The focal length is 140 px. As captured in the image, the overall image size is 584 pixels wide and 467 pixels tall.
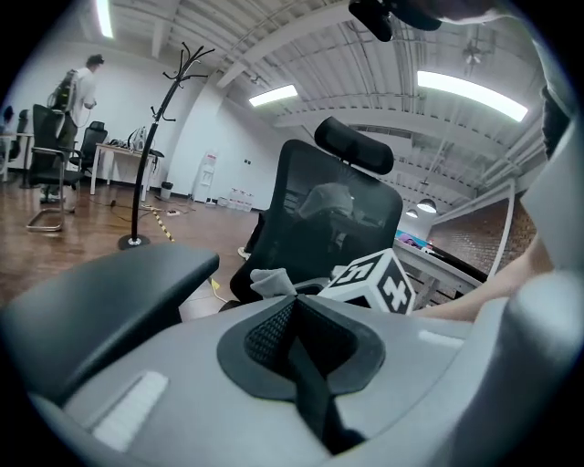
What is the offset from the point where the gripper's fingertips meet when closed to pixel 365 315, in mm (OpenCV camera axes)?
(36, -1, -40)

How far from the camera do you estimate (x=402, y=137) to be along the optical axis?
1928mm

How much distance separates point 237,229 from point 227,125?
101.20 inches

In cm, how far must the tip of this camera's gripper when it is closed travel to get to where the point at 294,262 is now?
26.0

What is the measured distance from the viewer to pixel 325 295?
115mm

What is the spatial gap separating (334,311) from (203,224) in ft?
7.155

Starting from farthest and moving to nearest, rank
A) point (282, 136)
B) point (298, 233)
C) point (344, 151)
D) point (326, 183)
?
point (282, 136), point (344, 151), point (326, 183), point (298, 233)

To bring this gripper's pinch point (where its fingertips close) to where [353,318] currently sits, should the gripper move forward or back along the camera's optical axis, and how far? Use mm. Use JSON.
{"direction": "back", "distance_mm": 43}

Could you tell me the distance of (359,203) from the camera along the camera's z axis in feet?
1.465

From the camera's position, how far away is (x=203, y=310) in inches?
25.48

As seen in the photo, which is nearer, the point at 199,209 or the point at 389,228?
the point at 389,228

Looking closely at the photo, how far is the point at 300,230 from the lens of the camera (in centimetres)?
38.4

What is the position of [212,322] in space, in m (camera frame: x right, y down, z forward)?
(-0.047, 0.054, 0.064)

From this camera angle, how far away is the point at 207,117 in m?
2.173

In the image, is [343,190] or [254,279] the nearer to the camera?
[254,279]

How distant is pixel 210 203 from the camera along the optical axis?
3.078 m

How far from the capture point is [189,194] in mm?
2660

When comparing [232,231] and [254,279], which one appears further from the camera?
[232,231]

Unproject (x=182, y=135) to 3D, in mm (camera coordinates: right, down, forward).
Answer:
(-2190, -1874, 1978)

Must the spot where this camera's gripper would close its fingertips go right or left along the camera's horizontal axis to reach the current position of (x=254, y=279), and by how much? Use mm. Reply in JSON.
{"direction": "left", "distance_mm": 78}

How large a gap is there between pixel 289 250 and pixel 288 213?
10.2cm

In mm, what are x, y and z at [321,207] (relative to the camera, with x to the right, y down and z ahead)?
(87, -67, 412)

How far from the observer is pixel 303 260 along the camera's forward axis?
373mm

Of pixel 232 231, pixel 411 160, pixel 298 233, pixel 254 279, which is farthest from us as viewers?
pixel 411 160

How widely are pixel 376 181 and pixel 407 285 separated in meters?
0.507

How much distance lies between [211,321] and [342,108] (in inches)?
141.60

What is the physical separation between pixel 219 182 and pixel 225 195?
379 millimetres
